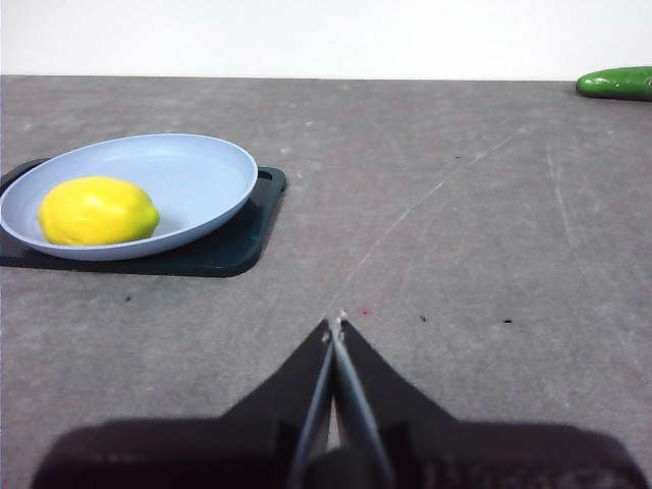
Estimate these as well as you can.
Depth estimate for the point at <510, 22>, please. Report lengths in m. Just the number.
0.668
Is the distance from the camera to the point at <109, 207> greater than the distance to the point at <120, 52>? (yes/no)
no
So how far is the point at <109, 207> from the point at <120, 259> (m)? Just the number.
0.038
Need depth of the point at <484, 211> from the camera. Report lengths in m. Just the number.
0.399
